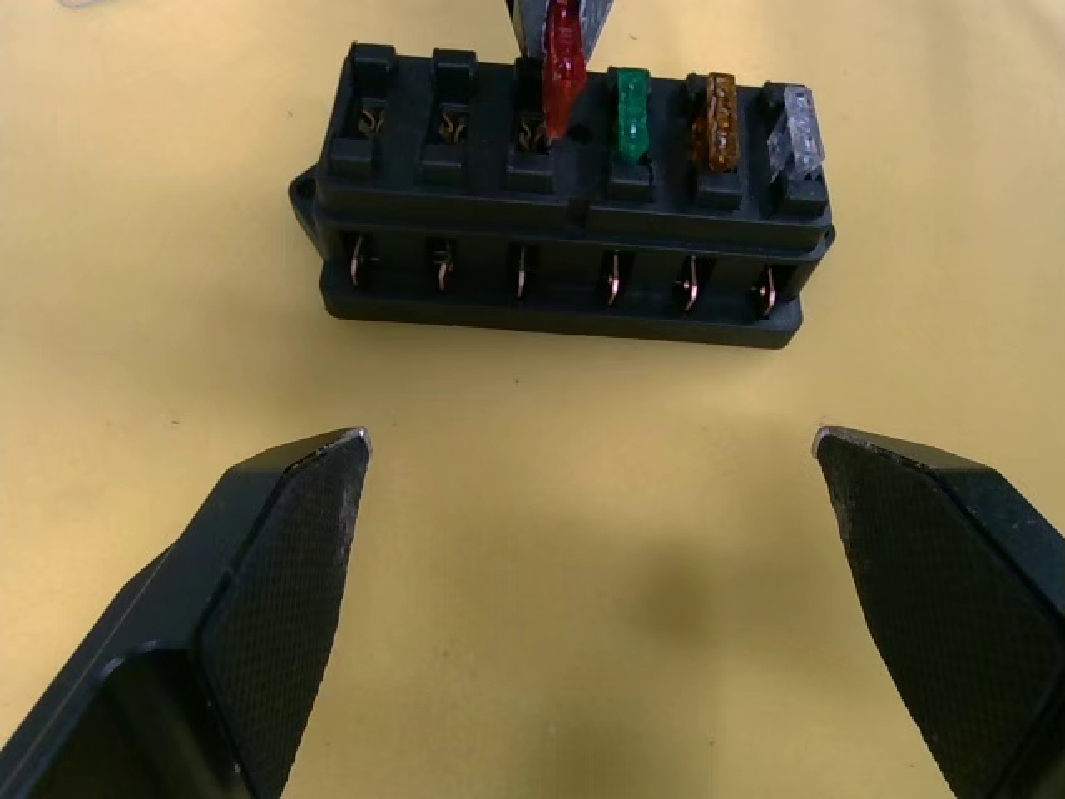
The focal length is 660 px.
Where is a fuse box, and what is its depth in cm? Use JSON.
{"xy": [671, 220], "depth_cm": 11.1}
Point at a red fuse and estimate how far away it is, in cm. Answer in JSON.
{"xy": [563, 42], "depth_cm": 10.1}
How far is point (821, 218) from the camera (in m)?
0.112
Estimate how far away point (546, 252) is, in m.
0.117
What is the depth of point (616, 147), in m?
0.112
